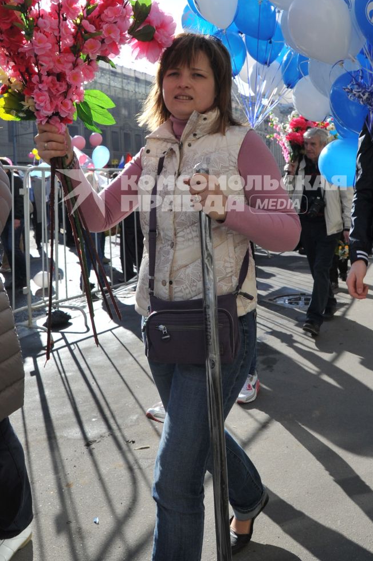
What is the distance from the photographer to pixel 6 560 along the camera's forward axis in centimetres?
251

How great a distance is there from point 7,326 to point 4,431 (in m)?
0.40

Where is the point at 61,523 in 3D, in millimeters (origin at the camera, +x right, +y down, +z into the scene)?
(-533, 1018, 2814)

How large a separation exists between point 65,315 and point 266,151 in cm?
475

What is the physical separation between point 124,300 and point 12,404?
5.39m

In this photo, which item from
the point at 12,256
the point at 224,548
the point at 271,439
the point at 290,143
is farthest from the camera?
the point at 290,143

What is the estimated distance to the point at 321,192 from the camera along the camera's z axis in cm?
586

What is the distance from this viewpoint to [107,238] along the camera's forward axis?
7.01 m

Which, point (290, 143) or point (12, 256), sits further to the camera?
point (290, 143)

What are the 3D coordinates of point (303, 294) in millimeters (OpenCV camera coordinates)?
(1469, 154, 7753)

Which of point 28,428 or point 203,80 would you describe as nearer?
point 203,80

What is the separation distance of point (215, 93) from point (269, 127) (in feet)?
46.6

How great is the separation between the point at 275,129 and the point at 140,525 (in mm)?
14637

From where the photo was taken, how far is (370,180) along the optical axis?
267cm

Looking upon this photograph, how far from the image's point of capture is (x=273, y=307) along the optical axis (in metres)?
7.02

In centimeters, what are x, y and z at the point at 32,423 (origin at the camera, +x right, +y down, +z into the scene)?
(-93, 85, 393)

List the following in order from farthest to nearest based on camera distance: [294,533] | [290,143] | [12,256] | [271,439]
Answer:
[290,143] → [12,256] → [271,439] → [294,533]

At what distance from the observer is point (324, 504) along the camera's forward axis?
287cm

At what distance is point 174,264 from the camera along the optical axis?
1.89 m

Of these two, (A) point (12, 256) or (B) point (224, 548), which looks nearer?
(B) point (224, 548)

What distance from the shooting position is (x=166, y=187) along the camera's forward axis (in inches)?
75.2

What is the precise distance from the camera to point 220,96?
1.96m

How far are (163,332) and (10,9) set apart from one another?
112 centimetres
